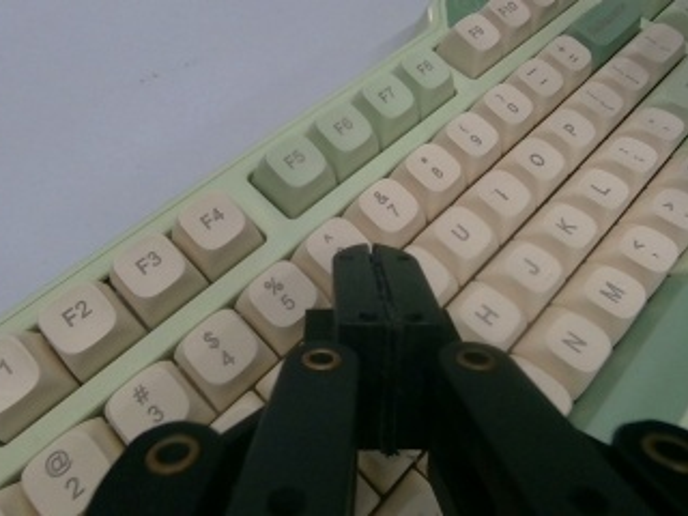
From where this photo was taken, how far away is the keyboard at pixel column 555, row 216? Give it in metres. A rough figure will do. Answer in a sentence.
The camera is separated from the keyboard at pixel column 555, row 216 by 0.13 meters.
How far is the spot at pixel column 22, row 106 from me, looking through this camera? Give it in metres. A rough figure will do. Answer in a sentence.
The spot at pixel column 22, row 106 is at a depth of 0.19 meters.
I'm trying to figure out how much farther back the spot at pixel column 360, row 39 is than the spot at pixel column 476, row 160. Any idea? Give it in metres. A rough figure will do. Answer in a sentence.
The front-to-back separation from the spot at pixel column 476, row 160 back to the spot at pixel column 360, row 39 is 0.08 meters.
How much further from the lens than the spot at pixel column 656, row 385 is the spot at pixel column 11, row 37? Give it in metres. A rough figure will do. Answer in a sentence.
How much farther the spot at pixel column 11, row 37 is than the spot at pixel column 656, row 385 from the camera: 0.10 meters.
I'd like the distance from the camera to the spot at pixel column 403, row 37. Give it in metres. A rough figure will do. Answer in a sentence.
The picture puts the spot at pixel column 403, row 37 at a depth of 0.22 meters.
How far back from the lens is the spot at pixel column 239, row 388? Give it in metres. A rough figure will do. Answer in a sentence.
From the look of it, the spot at pixel column 239, row 388 is 0.10 meters from the camera.
